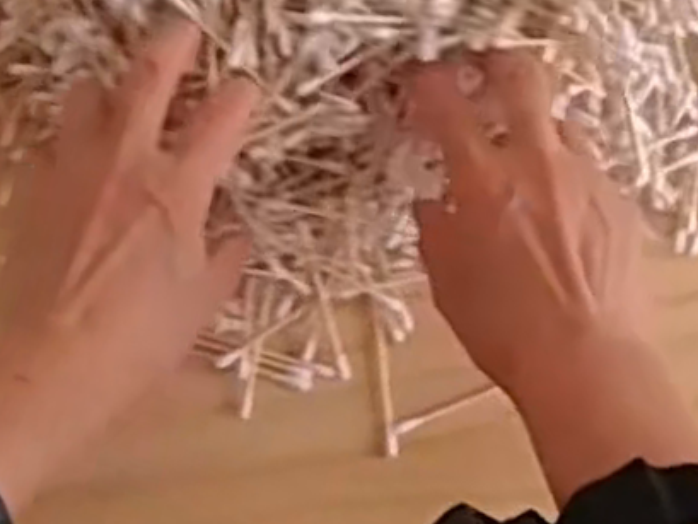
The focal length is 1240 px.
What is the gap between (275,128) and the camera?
0.487 meters

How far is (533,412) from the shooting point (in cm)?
42.4

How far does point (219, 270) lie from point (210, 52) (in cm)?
8.6

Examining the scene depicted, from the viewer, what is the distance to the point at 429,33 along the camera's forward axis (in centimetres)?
48.9

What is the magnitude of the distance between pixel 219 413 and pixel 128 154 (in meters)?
0.142

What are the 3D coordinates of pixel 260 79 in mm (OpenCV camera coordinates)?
(-35, -72, 486)

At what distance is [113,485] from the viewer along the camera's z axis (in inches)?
20.01

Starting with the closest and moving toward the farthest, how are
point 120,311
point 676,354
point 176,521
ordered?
1. point 120,311
2. point 176,521
3. point 676,354

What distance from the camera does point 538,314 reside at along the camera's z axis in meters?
0.429

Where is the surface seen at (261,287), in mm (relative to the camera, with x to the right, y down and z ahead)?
(-38, 11, 536)

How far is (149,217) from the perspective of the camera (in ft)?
1.403

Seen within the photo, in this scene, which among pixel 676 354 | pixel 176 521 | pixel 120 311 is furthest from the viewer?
pixel 676 354

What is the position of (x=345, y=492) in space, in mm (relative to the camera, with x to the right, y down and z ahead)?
(-2, 96, 529)

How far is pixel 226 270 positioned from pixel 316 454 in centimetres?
9.8

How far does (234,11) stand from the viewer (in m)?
0.487

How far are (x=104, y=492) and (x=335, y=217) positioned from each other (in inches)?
5.91

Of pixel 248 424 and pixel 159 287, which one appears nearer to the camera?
pixel 159 287

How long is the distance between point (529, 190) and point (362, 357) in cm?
13.0

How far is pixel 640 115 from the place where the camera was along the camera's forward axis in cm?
55.3

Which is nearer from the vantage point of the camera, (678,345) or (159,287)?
(159,287)

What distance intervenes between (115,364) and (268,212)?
0.441ft

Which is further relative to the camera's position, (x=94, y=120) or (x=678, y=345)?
(x=678, y=345)

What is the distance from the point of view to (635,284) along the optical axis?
560mm
